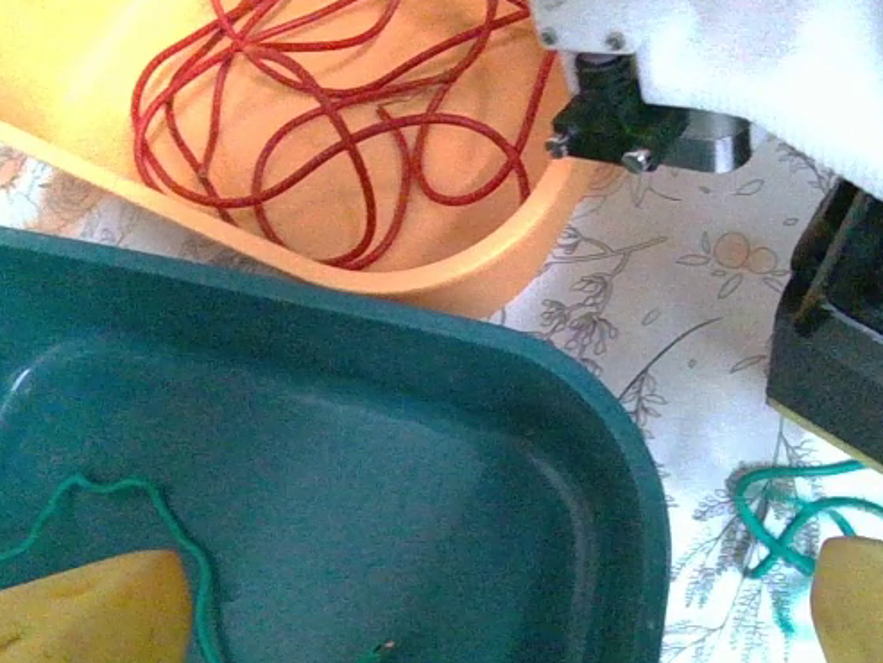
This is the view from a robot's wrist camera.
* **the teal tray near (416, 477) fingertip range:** 12.7 centimeters
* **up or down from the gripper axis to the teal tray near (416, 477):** Down
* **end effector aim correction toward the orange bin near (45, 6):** Left: 17.6 centimeters and up: 6.6 centimeters
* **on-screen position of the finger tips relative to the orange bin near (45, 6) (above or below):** Below
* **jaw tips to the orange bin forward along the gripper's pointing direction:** 23.0 centimeters
